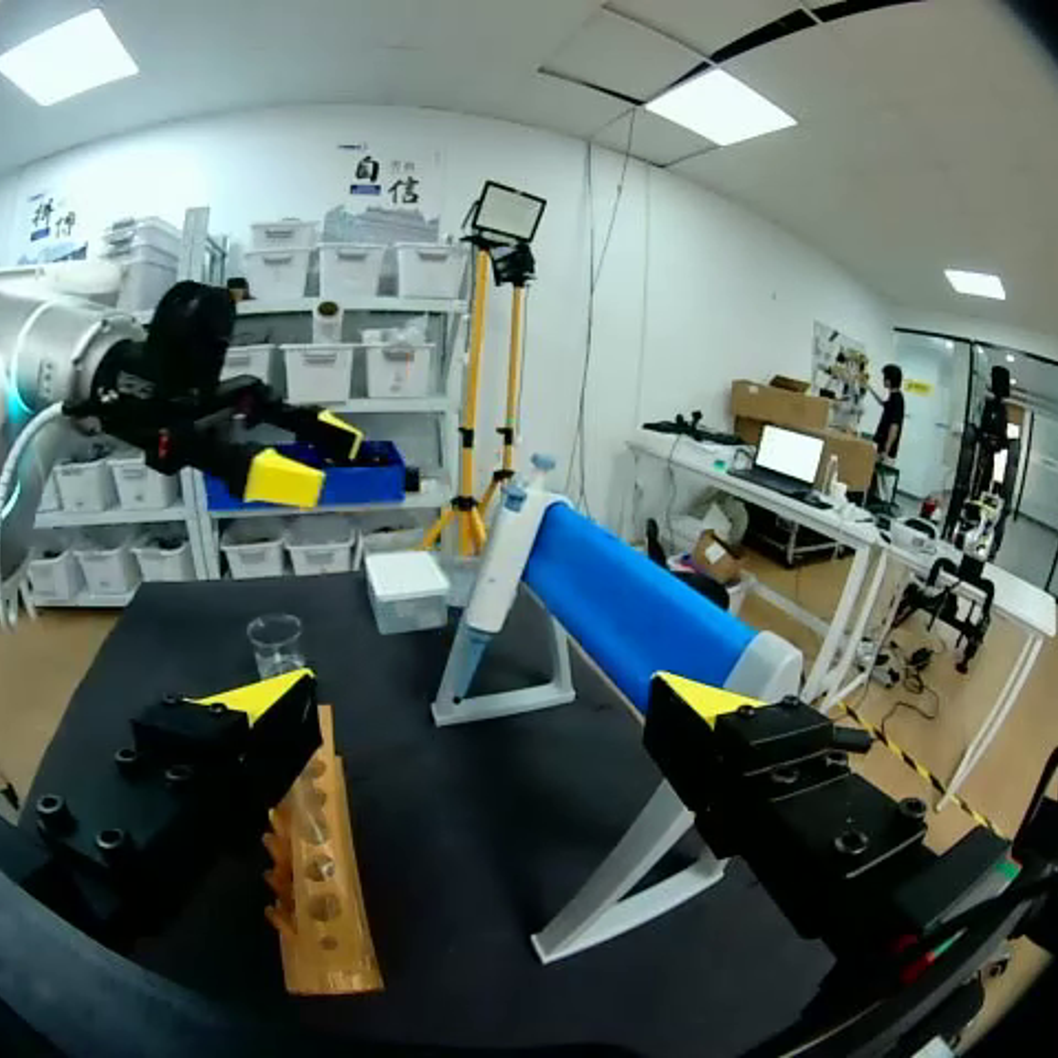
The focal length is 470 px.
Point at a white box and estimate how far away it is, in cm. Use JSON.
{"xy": [404, 587], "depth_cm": 63.4}
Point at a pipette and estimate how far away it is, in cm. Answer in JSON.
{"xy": [490, 596], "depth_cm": 36.2}
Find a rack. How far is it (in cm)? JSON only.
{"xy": [320, 887], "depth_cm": 20.1}
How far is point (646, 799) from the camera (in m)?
0.364
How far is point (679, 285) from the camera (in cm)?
260.7
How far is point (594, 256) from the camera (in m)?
2.381
